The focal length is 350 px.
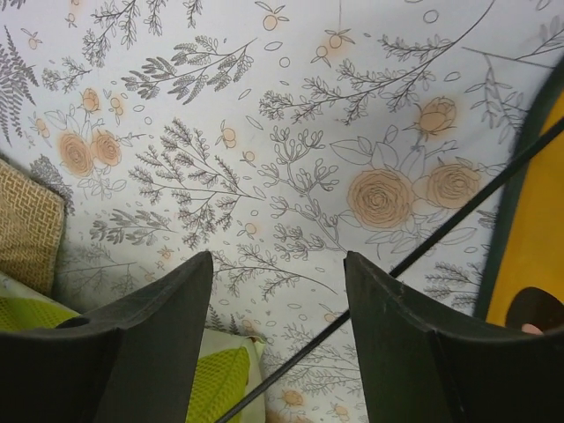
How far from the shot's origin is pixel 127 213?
305 mm

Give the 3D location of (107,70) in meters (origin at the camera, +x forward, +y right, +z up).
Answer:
(0.253, -0.129, 0.107)

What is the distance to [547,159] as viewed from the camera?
159 mm

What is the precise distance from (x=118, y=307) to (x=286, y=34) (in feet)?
0.560

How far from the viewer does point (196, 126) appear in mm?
241

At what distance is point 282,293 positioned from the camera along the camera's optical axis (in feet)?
0.883

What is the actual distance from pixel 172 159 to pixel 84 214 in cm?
13.4

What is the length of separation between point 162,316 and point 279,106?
0.157m

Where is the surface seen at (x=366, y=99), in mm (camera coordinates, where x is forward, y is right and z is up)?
(191, 46, 64)

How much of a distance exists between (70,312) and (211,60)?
256 mm

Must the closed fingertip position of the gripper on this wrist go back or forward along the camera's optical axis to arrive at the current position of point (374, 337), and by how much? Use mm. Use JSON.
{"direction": "back", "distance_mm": 44}

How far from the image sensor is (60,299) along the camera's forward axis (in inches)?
16.18

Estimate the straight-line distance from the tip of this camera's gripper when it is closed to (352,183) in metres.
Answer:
0.087

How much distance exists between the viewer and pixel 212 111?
23.2cm

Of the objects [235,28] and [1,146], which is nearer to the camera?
[235,28]

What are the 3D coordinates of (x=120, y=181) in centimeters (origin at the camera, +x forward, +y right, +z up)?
(29.3, -13.8, 2.8)

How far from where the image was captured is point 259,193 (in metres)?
0.242

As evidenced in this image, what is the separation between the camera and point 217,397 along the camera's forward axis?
0.243 metres

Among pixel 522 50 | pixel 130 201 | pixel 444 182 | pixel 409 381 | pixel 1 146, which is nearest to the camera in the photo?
pixel 409 381

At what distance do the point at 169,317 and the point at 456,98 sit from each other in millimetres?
168

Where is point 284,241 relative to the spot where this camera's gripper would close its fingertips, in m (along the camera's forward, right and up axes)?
(0.101, 0.003, 0.000)

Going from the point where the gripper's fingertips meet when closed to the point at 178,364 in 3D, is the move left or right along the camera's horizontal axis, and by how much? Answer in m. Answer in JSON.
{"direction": "left", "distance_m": 0.029}

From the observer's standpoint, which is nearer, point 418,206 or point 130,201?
point 418,206

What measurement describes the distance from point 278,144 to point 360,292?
5.00 inches

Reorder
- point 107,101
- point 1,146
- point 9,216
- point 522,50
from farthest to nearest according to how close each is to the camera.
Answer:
1. point 9,216
2. point 1,146
3. point 107,101
4. point 522,50

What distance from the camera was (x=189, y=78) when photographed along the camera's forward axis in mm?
230
